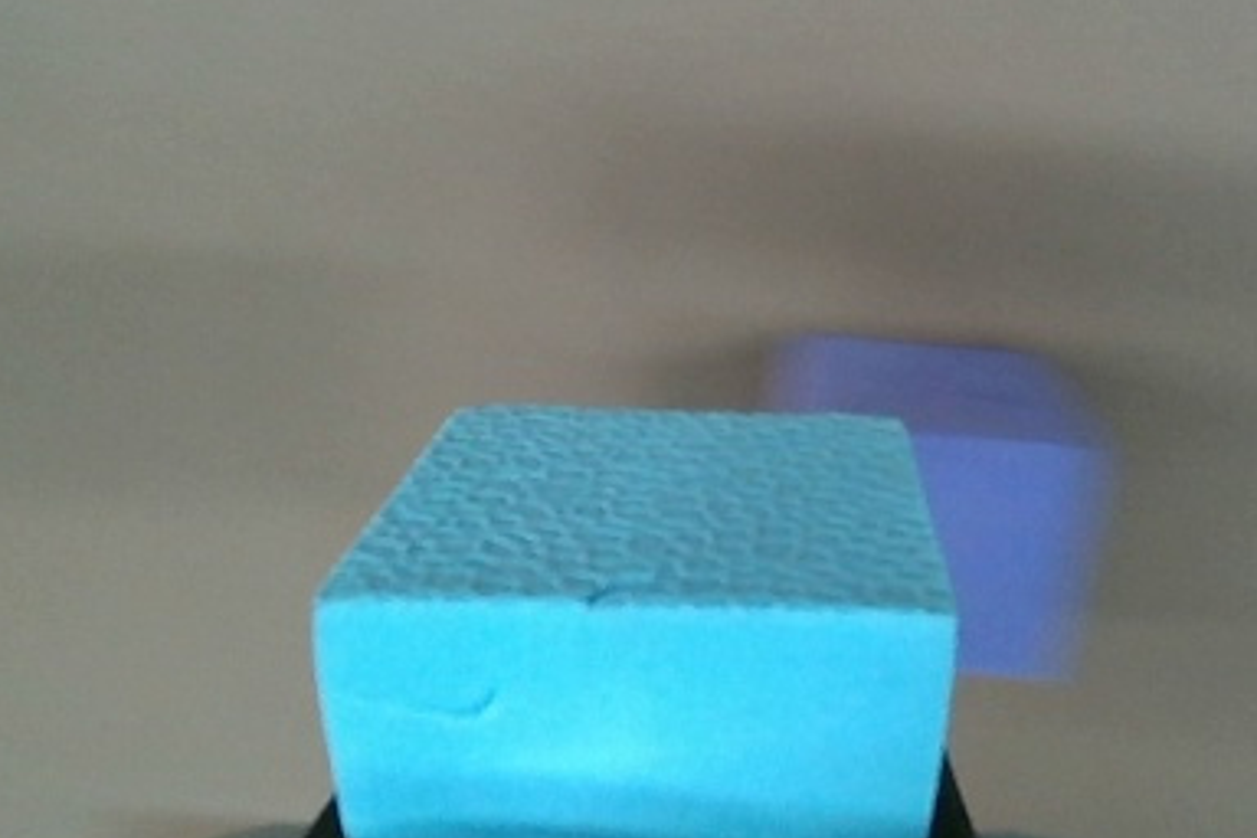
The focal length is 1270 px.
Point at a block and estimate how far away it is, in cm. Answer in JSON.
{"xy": [639, 646], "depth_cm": 10.9}
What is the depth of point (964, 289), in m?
0.33
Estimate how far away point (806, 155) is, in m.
0.32
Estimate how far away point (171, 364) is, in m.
0.34
